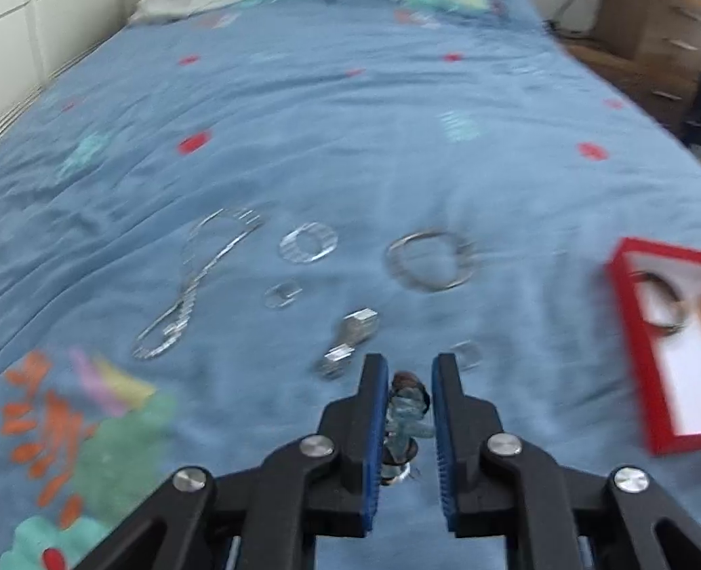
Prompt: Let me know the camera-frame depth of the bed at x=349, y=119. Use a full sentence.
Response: From the viewpoint of this photo, the bed at x=349, y=119 is 51.5 cm away.

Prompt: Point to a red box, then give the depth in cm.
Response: x=634, y=336, 28.0 cm

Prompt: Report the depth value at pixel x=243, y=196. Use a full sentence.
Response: In camera coordinates, pixel x=243, y=196 has a depth of 40.1 cm.

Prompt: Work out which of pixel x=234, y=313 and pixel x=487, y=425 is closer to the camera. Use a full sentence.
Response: Looking at pixel x=234, y=313 and pixel x=487, y=425, the camera sits closer to pixel x=487, y=425.

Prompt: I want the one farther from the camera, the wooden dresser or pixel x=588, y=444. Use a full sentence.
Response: Comparing the wooden dresser with pixel x=588, y=444, the object at greater depth is the wooden dresser.

